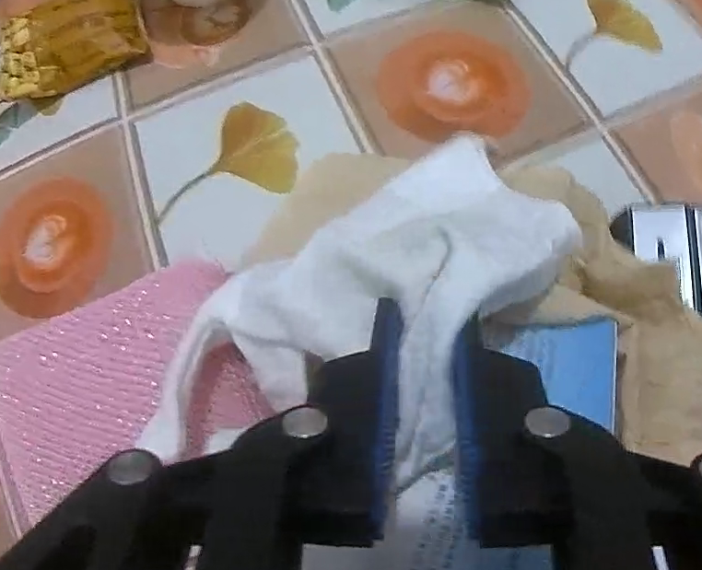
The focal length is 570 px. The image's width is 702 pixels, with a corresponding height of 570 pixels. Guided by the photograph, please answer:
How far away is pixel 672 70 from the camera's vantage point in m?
0.235

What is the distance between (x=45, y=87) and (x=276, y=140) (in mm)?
132

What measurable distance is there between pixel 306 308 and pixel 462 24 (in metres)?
0.186

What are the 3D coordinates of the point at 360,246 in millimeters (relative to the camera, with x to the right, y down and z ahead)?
(2, -9, 134)

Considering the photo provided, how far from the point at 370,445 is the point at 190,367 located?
0.090 metres

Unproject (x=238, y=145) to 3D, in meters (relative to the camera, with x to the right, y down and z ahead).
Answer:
(-0.050, -0.059, 0.237)

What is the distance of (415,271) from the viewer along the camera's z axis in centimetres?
12.9

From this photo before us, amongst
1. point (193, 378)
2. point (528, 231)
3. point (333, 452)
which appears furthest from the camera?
point (193, 378)

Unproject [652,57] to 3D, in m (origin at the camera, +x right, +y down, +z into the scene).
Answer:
(0.152, -0.111, 0.239)

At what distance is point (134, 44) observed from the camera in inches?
9.93

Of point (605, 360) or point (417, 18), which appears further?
point (417, 18)

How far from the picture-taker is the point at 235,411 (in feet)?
0.534

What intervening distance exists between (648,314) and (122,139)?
9.07 inches

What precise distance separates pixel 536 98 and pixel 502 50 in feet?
0.104

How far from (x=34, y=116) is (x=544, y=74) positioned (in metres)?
0.260

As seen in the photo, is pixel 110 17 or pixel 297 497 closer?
pixel 297 497

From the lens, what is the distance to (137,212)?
0.755 feet

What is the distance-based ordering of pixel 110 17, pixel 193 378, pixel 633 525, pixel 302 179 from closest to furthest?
pixel 633 525, pixel 193 378, pixel 302 179, pixel 110 17

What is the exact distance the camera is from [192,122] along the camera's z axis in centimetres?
24.3

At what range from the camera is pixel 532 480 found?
7.5cm

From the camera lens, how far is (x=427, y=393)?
114 millimetres

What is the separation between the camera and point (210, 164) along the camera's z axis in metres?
0.235

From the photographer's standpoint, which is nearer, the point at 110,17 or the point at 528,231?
the point at 528,231
